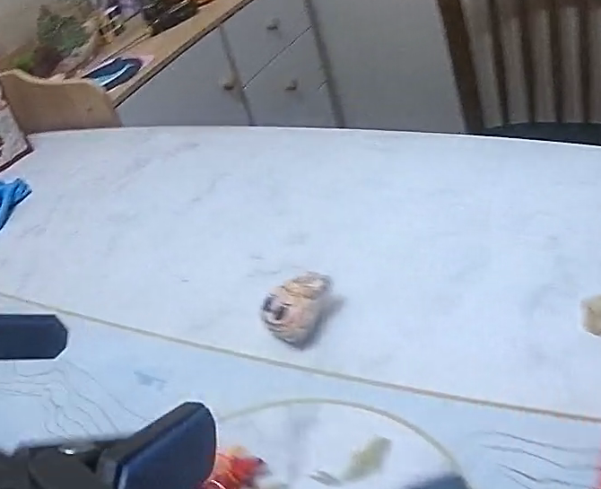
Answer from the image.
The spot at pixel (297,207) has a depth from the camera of 63.5 centimetres.
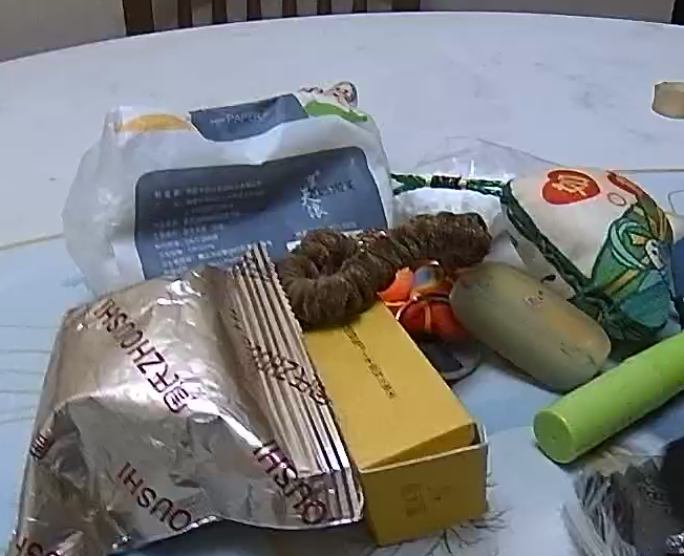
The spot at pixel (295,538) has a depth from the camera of 19.7 centimetres.
